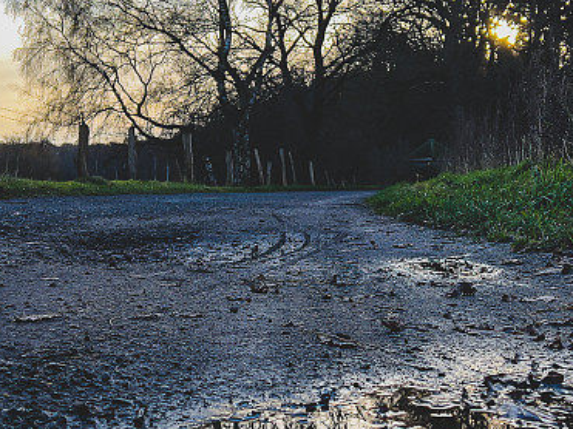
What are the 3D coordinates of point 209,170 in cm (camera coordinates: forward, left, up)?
(3360, 308, 176)

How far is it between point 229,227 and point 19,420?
24.9 ft

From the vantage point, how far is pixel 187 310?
4.63m

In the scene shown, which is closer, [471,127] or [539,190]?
[539,190]

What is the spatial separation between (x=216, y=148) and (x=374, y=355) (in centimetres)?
3731

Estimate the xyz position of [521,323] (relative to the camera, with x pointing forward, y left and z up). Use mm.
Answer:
(4339, -1243, -577)

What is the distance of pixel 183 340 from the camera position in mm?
3899

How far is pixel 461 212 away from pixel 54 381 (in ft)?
25.5

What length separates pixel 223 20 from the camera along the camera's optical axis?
29.4m

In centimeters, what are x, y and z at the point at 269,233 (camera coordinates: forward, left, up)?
(947, 19, -22)

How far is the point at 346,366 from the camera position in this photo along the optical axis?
3.43 metres

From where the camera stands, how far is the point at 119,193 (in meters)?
20.8

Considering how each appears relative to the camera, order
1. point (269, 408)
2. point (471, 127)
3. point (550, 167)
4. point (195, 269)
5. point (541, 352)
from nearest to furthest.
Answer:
point (269, 408)
point (541, 352)
point (195, 269)
point (550, 167)
point (471, 127)

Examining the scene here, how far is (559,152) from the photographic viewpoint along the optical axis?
493 inches

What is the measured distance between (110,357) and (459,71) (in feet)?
90.4

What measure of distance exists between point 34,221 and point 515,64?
64.8 ft

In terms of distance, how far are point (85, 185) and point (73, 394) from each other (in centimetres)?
1905

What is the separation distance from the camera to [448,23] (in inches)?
1227

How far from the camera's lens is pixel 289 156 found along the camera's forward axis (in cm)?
4105

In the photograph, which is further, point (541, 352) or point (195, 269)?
point (195, 269)

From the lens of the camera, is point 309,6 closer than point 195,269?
No

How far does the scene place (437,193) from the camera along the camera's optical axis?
1325cm

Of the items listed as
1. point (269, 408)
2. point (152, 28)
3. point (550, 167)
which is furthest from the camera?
point (152, 28)
